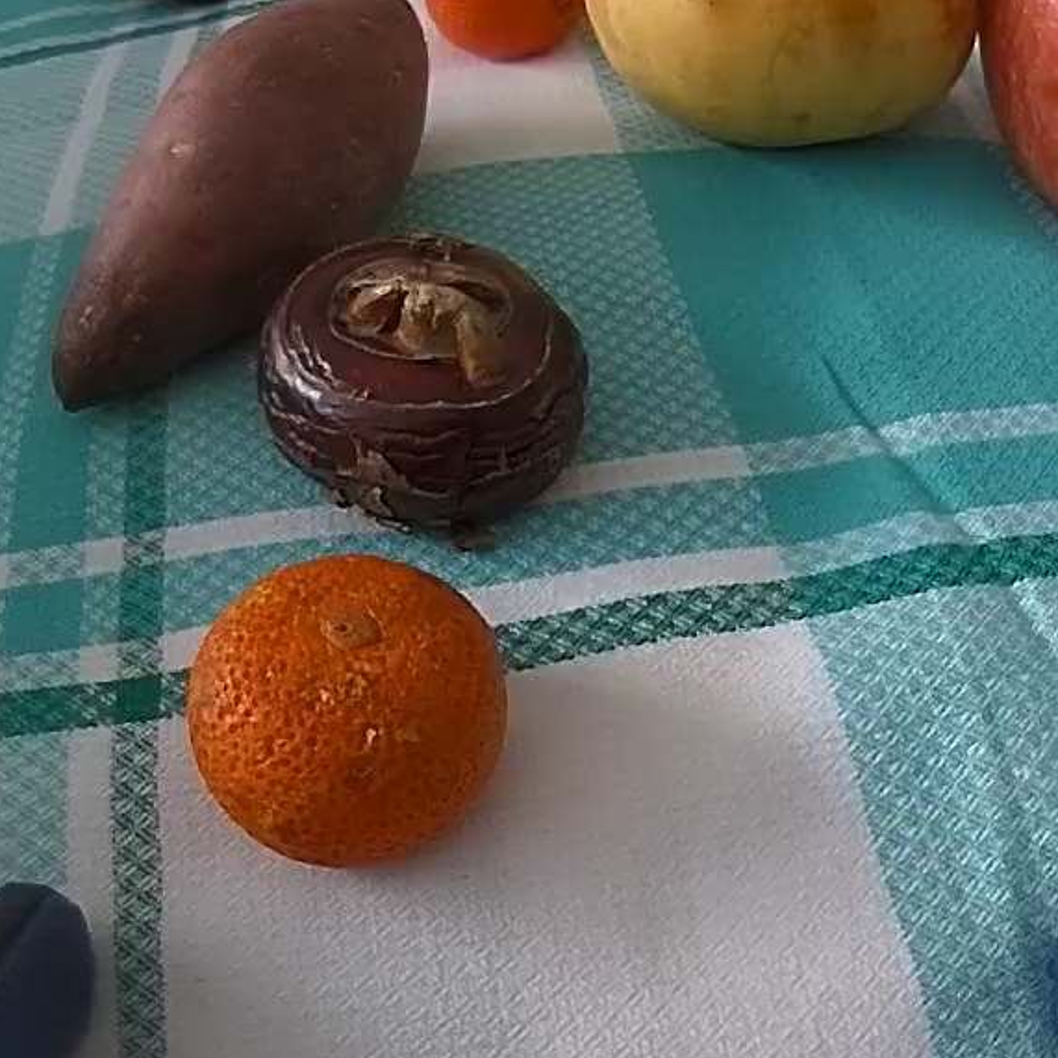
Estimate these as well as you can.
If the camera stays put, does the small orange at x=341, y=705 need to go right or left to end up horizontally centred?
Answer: right
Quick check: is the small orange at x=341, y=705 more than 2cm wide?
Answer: yep
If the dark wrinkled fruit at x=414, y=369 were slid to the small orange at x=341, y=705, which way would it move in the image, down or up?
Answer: down
